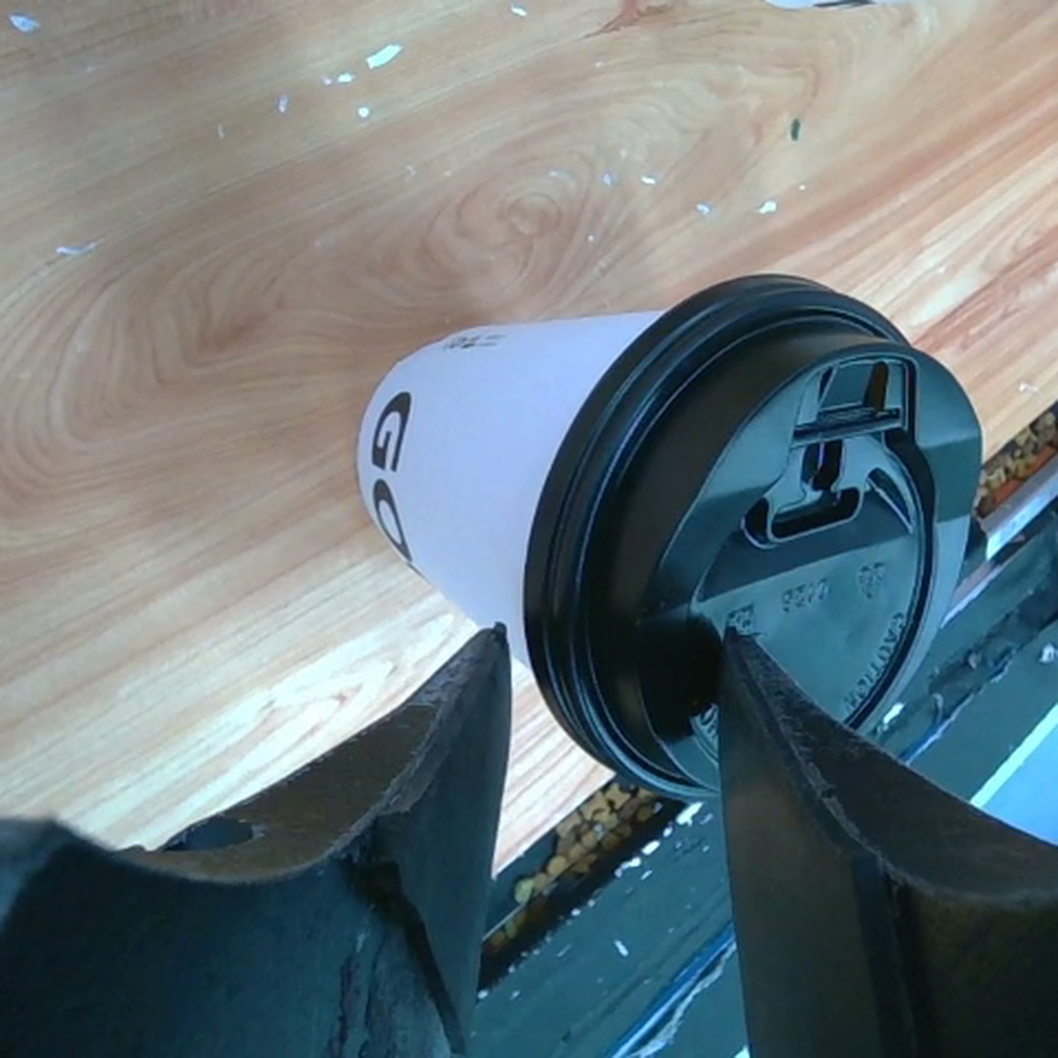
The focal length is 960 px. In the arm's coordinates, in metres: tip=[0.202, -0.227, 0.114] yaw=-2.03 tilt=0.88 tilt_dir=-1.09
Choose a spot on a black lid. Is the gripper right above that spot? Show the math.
Black lid: pixel (757, 505)
Where the gripper would land: (612, 649)
Gap right in the image ≈ 0.015 m
Gap up in the image ≈ 0.024 m
Image right, in the arm's axes = (cos(yaw), sin(yaw)) = (cos(-2.03), sin(-2.03)) = (-0.443, -0.896)
Image up, in the arm's axes = (-sin(yaw), cos(yaw)) = (0.896, -0.443)
Move = gap right × image right + gap up × image up = 0.015 × (-0.443, -0.896) + 0.024 × (0.896, -0.443) = (0.015, -0.024) m
New position = tip + move = (0.202, -0.227) + (0.015, -0.024) = (0.217, -0.251) m
Length of the move = √(0.015² + (-0.024)²) = 0.028 m
Lined up (within 0.02 m)? 0.028 ≥ 0.02, so no
